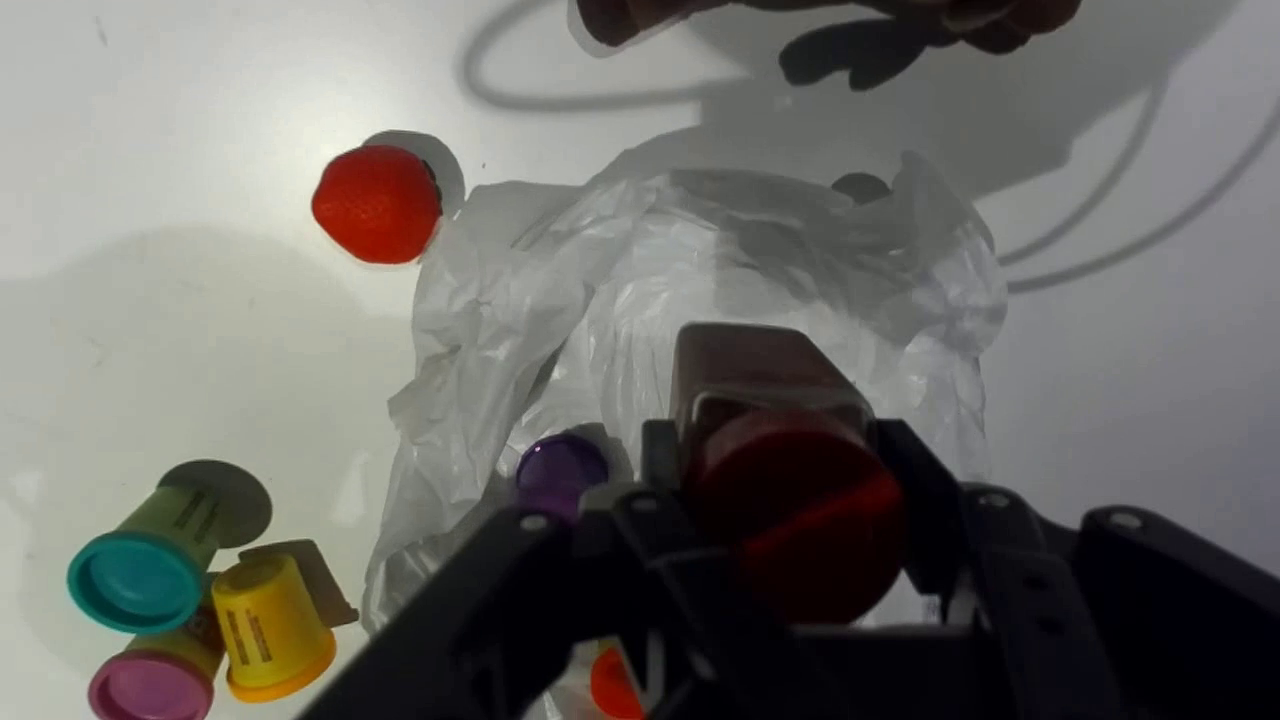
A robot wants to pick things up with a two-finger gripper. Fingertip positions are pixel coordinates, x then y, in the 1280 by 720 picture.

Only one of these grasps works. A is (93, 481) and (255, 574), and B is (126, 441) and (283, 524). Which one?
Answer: A

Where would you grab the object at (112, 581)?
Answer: [[83, 505], [241, 577]]

